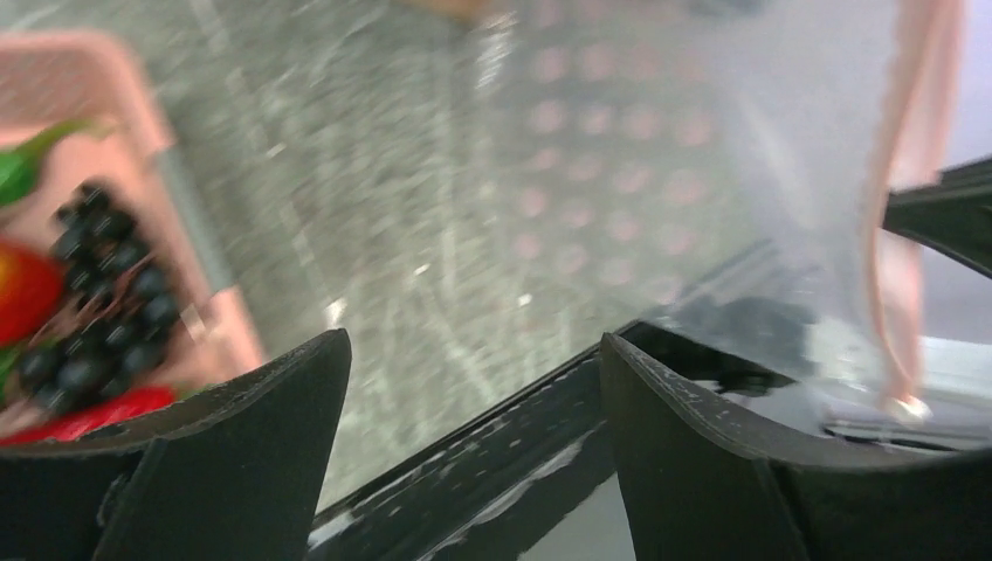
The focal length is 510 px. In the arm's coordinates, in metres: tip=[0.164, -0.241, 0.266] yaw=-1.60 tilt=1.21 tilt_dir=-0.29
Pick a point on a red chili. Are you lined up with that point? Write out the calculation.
Red chili: at (146, 397)
Going straight down, the gripper lands at: (281, 375)
Offset right in the picture ≈ -0.078 m
Offset up in the picture ≈ -0.017 m
Picture right, in the arm's axes = (cos(yaw), sin(yaw)) = (cos(-1.60), sin(-1.60)) = (-0.029, -1.000)
Picture up, in the arm's axes = (-sin(yaw), cos(yaw)) = (1.000, -0.029)
Move = offset right × picture right + offset up × picture up = -0.078 × (-0.029, -1.000) + (-0.017) × (1.000, -0.029) = (-0.015, 0.078) m
New position = tip + move = (0.164, -0.241) + (-0.015, 0.078) = (0.149, -0.163) m
Distance to move = √((-0.015)² + 0.078²) = 0.079 m
Lined up (within 0.02 m)? 0.079 ≥ 0.02, so no
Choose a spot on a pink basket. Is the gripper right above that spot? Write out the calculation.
Pink basket: at (70, 73)
Going straight down, the gripper lands at: (281, 375)
Offset right in the picture ≈ -0.135 m
Offset up in the picture ≈ 0.150 m
Picture right, in the arm's axes = (cos(yaw), sin(yaw)) = (cos(-1.60), sin(-1.60)) = (-0.029, -1.000)
Picture up, in the arm's axes = (-sin(yaw), cos(yaw)) = (1.000, -0.029)
Move = offset right × picture right + offset up × picture up = -0.135 × (-0.029, -1.000) + 0.150 × (1.000, -0.029) = (0.154, 0.131) m
New position = tip + move = (0.164, -0.241) + (0.154, 0.131) = (0.318, -0.110) m
Distance to move = √(0.154² + 0.131²) = 0.202 m
Lined up (within 0.02 m)? 0.202 ≥ 0.02, so no
